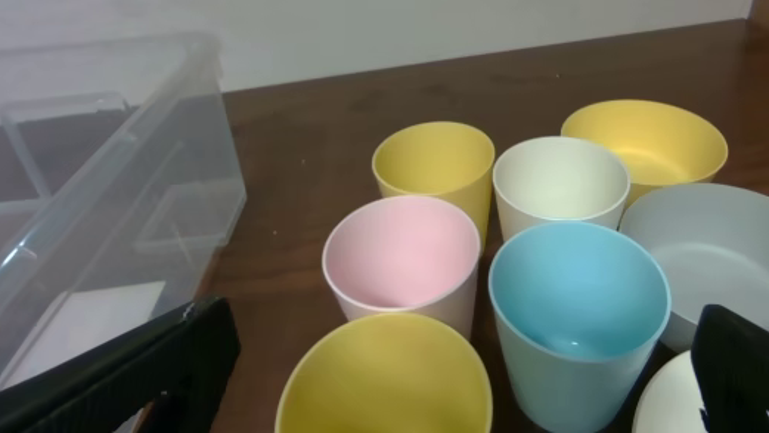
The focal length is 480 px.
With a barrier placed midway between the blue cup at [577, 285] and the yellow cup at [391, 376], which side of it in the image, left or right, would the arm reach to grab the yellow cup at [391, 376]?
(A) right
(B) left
B
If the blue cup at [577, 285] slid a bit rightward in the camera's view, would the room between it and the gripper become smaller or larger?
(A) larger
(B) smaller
A
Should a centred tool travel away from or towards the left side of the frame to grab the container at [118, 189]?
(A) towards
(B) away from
A
